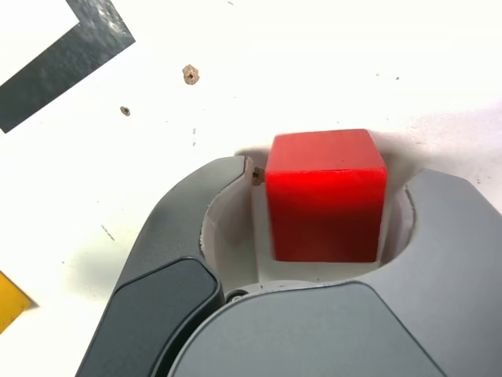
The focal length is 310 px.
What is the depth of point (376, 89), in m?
0.122
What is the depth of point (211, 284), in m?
0.068
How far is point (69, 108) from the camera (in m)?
0.152
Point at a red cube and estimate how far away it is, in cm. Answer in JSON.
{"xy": [325, 207], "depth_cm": 10.5}
